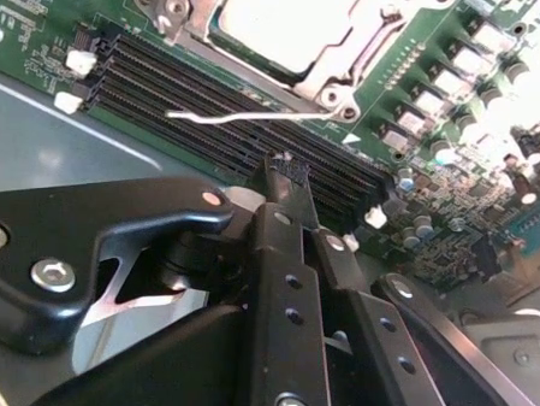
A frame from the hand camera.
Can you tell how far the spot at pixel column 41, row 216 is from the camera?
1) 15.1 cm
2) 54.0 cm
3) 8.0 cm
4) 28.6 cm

3

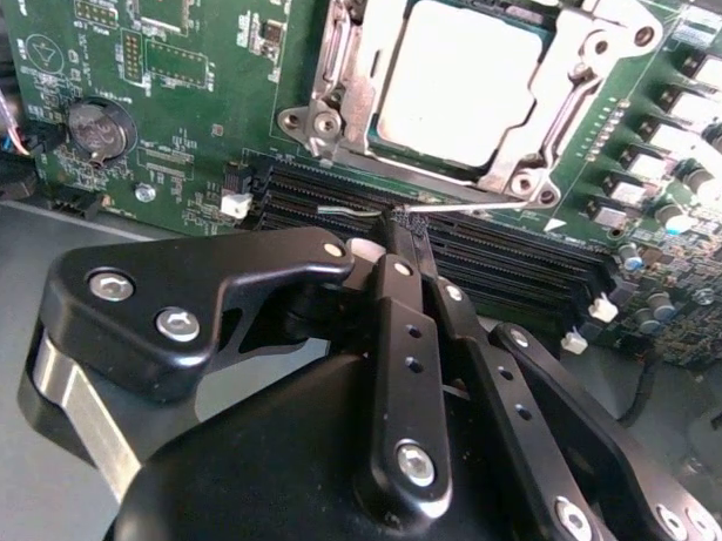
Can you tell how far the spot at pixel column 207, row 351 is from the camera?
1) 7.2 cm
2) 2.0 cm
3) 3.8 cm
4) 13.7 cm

1

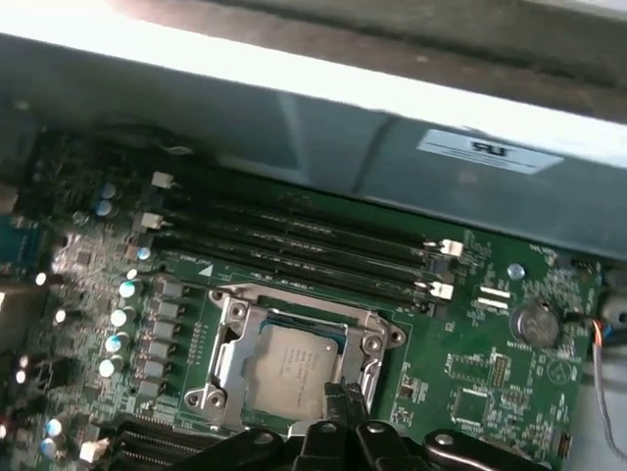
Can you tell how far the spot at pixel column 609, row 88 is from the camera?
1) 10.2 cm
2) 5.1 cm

2

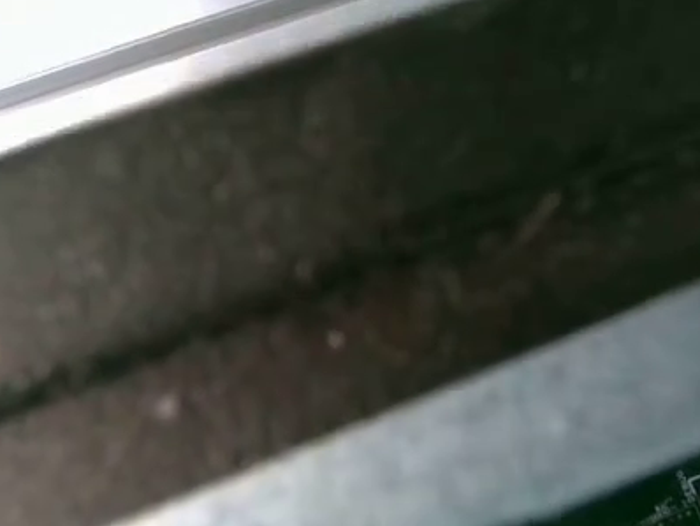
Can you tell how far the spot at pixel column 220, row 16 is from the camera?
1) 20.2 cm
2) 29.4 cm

1

